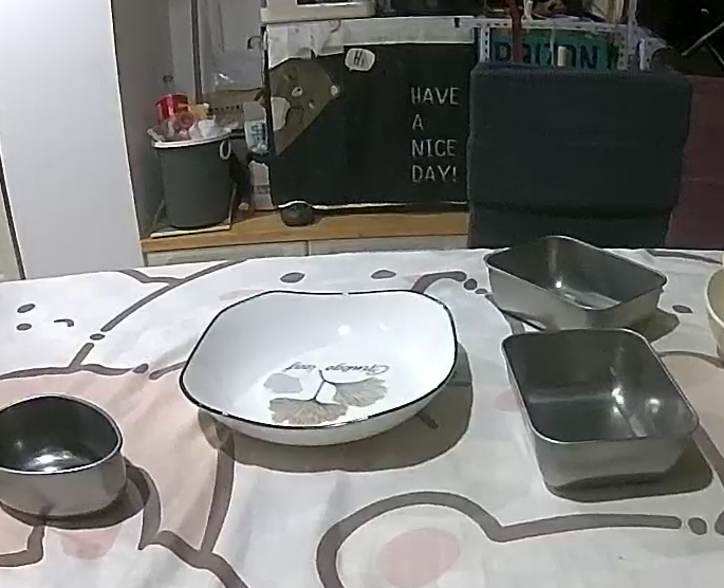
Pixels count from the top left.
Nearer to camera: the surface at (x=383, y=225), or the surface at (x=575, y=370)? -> the surface at (x=575, y=370)
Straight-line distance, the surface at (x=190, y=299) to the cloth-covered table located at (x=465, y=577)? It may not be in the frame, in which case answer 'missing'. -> 44.3 centimeters
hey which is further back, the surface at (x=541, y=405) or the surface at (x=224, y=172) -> the surface at (x=224, y=172)
